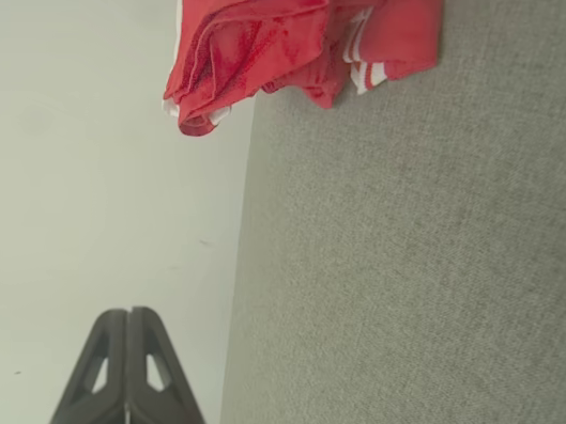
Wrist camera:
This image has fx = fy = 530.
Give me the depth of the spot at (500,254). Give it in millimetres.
roughly 195 millimetres
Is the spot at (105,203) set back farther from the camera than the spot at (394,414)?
yes
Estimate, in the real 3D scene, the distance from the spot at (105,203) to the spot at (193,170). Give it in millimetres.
roughly 108 millimetres
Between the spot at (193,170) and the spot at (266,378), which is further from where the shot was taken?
the spot at (193,170)
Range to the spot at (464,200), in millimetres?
roughly 214 millimetres
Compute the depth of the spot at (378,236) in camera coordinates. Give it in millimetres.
roughly 264 millimetres
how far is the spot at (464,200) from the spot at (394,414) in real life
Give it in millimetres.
roughly 94 millimetres
